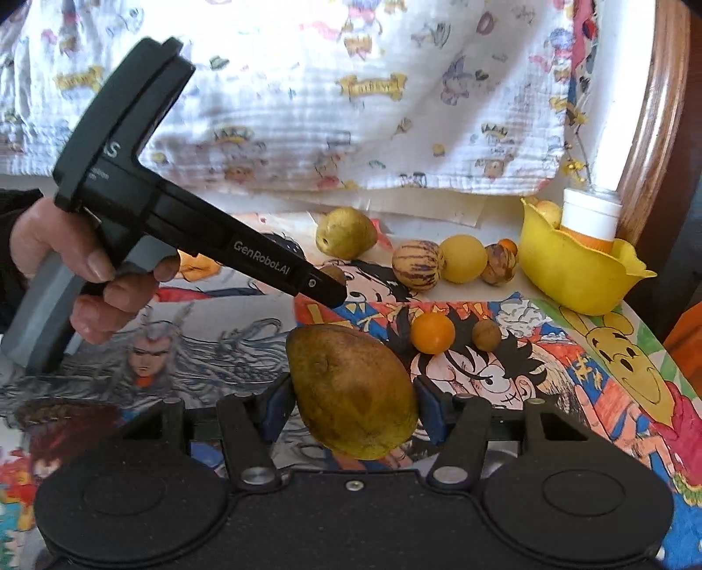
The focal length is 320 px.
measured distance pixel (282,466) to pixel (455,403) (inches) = 4.2
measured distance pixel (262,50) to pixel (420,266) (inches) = 9.9
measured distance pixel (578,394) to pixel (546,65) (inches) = 15.8
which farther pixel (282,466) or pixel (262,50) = pixel (262,50)
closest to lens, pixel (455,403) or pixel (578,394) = pixel (455,403)
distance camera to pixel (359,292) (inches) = 12.2
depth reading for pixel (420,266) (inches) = 12.0
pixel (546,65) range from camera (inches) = 11.4
